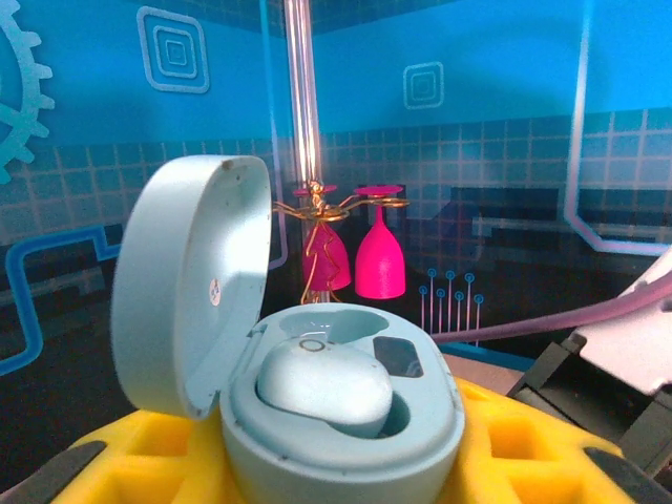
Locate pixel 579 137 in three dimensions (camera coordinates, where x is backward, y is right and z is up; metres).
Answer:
(-0.607, 0.364, 0.171)

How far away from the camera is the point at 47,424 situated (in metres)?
0.53

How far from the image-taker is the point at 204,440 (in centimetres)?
6.0

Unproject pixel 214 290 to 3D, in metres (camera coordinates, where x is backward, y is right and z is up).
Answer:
(-0.078, -0.023, -0.007)

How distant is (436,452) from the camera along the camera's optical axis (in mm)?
55

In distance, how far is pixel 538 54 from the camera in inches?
24.07

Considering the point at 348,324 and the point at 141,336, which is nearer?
the point at 141,336

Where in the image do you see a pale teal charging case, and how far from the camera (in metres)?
[336, 467], 0.050 metres

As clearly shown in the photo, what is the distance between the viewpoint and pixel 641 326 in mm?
174

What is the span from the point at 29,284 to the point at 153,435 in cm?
55.6

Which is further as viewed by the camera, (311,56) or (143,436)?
(311,56)

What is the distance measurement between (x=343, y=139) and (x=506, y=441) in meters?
0.81

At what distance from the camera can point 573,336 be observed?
0.20 m

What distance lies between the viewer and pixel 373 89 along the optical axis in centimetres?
77.7

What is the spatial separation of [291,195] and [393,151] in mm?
237

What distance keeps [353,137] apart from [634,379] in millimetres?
724

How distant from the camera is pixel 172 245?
1.93 inches

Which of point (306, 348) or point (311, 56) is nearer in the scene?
point (306, 348)
